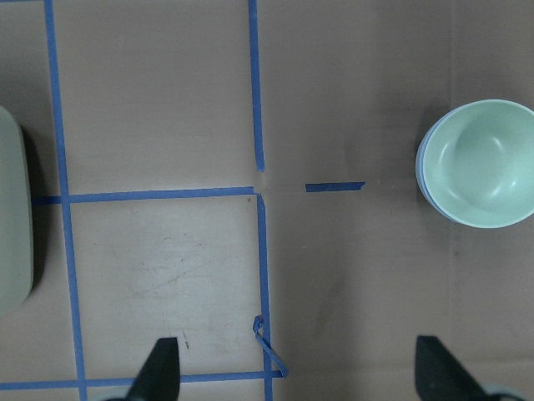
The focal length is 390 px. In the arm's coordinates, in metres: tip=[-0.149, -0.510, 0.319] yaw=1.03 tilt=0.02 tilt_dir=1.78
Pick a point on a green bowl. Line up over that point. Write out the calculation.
Green bowl: at (477, 158)
Where the gripper would land: (275, 224)
Gap right in the image ~ 0.246 m
Gap up in the image ~ 0.079 m
Image right, in the arm's axes = (cos(yaw), sin(yaw)) = (cos(1.03), sin(1.03)) = (0.515, 0.857)
Image up, in the arm's axes = (-sin(yaw), cos(yaw)) = (-0.857, 0.515)
Move = gap right * image right + gap up * image up = 0.246 * (0.515, 0.857) + 0.079 * (-0.857, 0.515) = (0.059, 0.252) m
Goal = tip + move = (-0.149, -0.510) + (0.059, 0.252) = (-0.090, -0.258) m
Length of the move = sqrt(0.059**2 + 0.252**2) = 0.259 m
Lined up to begin with (within 0.02 m)? 0.259 >= 0.02, so no
